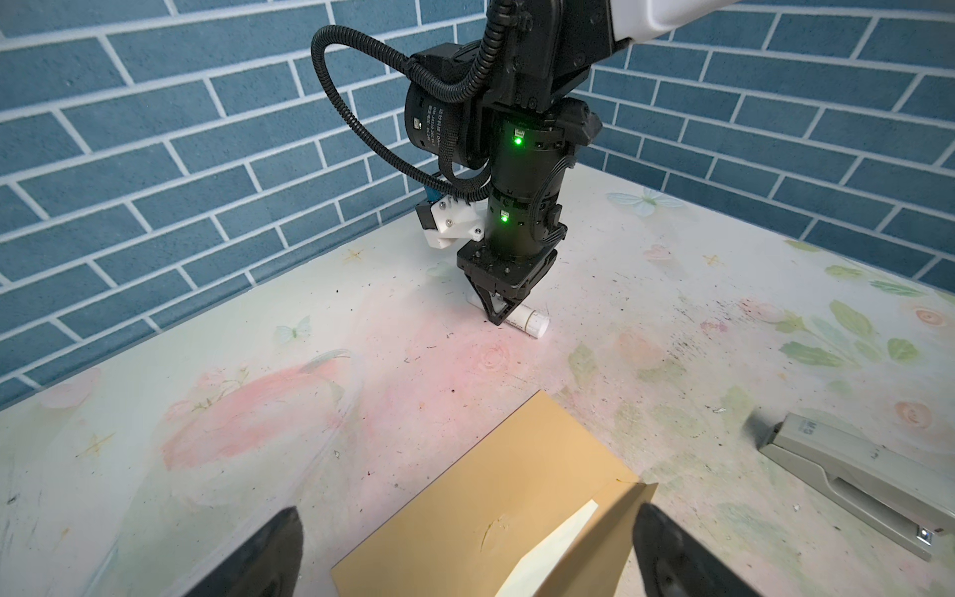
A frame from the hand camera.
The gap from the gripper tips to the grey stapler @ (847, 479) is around 318mm.
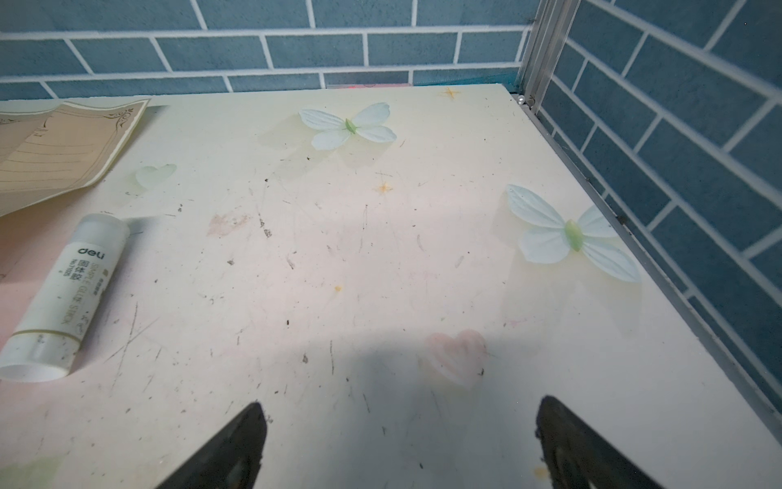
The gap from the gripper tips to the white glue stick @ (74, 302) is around 194mm.
